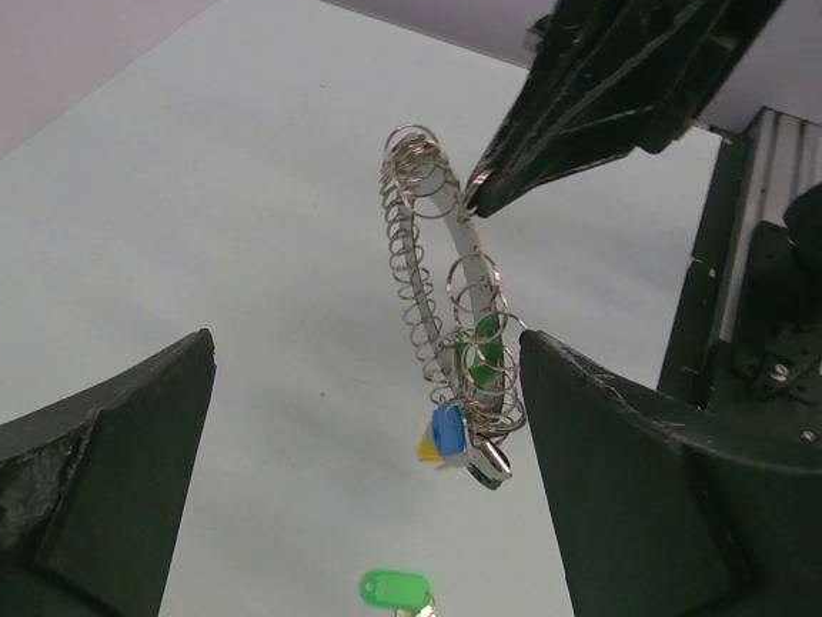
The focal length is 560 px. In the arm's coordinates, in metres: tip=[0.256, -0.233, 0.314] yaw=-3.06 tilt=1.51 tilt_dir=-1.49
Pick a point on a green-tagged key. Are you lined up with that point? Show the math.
Green-tagged key: pixel (383, 587)
Where the gripper would land if lowered straight down: (359, 555)
Gap right in the picture ≈ 0.016 m
Gap up in the picture ≈ -0.021 m
Picture right, in the arm's axes = (cos(yaw), sin(yaw)) = (cos(-3.06), sin(-3.06)) = (-0.997, -0.082)
Picture up, in the arm's axes = (-sin(yaw), cos(yaw)) = (0.082, -0.997)
Move = gap right × picture right + gap up × picture up = 0.016 × (-0.997, -0.082) + (-0.021) × (0.082, -0.997) = (-0.018, 0.020) m
New position = tip + move = (0.256, -0.233) + (-0.018, 0.020) = (0.238, -0.213) m
Distance to move = √((-0.018)² + 0.020²) = 0.027 m
Lined up (within 0.02 m)? 0.027 ≥ 0.02, so no
